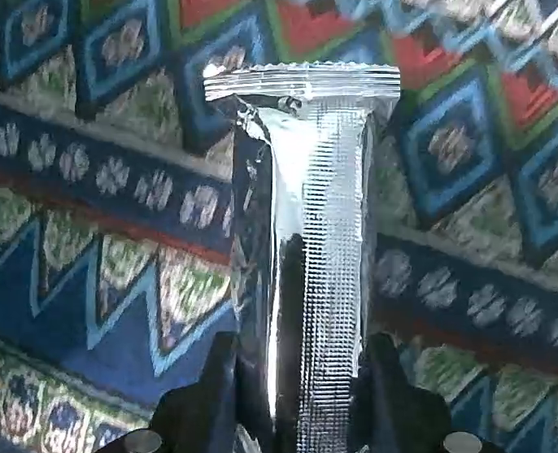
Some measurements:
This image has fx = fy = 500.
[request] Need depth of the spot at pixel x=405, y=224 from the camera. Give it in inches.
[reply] ~5 in
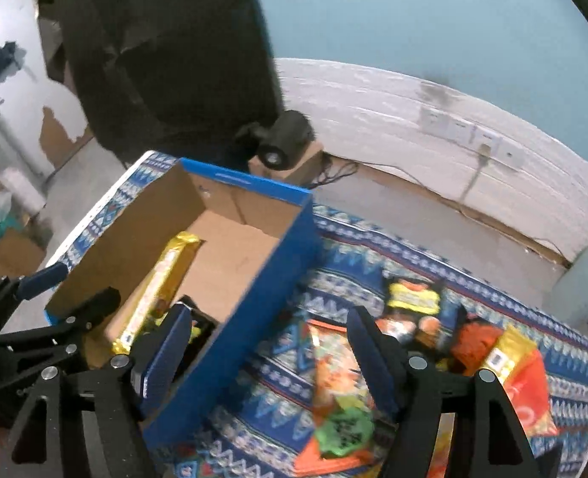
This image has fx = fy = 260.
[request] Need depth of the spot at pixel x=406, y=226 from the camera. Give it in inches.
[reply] ~32 in
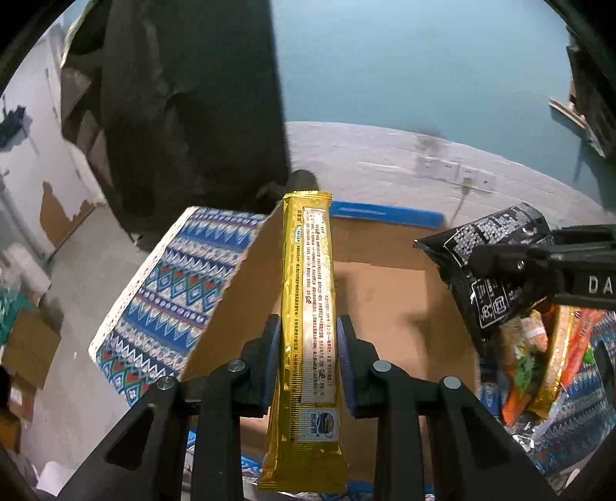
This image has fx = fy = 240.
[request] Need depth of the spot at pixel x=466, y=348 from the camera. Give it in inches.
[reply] ~6 in
